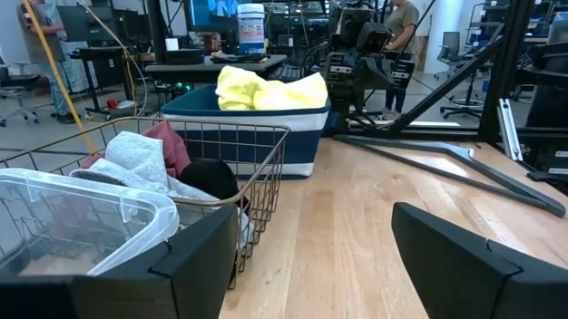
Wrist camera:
- farther from camera (pixel (411, 148) vs pixel (158, 137)): pixel (411, 148)
- pixel (9, 82) observed depth (mm): 4240
- pixel (210, 175) z-depth (mm): 355
- pixel (234, 46) depth value (mm): 1279
- camera range to pixel (415, 306) (mm): 276
- distance camera to pixel (354, 294) (mm): 292
